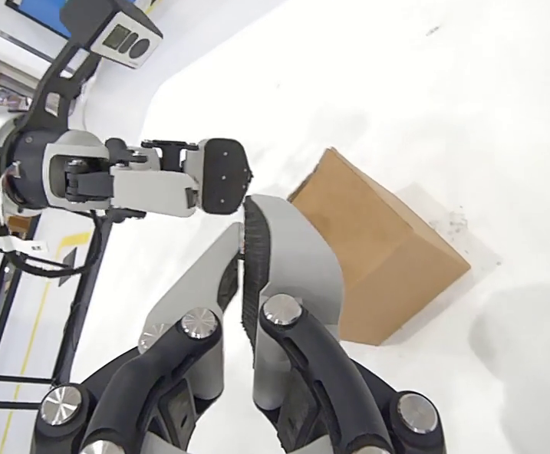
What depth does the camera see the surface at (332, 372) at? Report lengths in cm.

Approximately 7.4 cm.

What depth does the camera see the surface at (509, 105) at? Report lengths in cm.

Approximately 24.0 cm.

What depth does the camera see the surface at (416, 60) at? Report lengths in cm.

Approximately 30.1 cm.

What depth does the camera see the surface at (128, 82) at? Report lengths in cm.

Approximately 306.3 cm.

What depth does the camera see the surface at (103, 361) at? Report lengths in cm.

Approximately 54.0 cm.

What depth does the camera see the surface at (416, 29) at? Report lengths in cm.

Approximately 30.9 cm.

